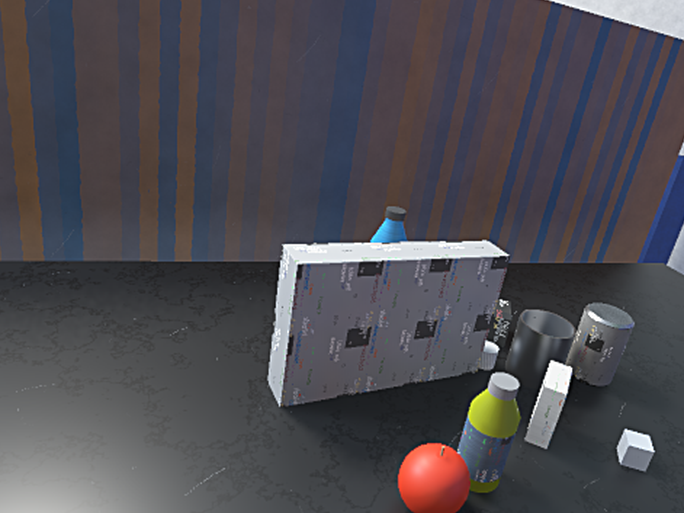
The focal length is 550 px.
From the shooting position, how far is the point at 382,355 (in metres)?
0.69

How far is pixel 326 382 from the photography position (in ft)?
2.21

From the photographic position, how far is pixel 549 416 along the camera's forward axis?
62.6 centimetres

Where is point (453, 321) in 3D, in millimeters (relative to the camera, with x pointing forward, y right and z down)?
(717, 150, 88)

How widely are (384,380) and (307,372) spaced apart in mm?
112

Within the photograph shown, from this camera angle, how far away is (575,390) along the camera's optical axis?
76.7 centimetres

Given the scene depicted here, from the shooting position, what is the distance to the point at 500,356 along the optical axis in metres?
0.83

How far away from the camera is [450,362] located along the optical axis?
0.75 m

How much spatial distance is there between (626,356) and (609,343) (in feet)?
0.56

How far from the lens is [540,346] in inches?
28.87

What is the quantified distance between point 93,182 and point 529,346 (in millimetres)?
748

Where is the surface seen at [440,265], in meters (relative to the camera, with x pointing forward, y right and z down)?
(0.666, 0.122, 0.011)

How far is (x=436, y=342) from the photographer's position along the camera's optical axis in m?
0.72

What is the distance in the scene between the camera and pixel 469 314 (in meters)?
0.72

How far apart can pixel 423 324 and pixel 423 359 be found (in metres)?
0.06

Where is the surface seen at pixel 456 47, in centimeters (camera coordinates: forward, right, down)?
(105.6, 22.4, -40.4)
